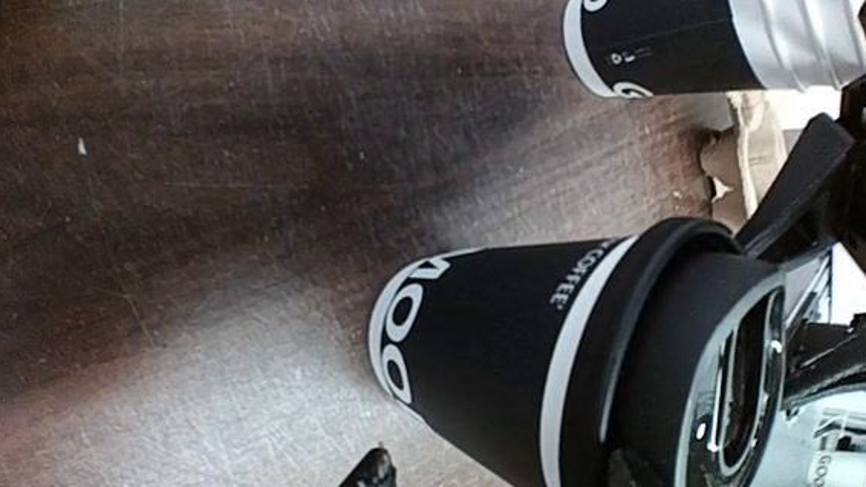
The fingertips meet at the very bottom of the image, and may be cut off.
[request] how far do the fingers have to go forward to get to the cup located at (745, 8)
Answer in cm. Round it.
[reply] 13 centimeters
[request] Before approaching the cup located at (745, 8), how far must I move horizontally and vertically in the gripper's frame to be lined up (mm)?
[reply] right by 93 millimeters / up by 85 millimeters
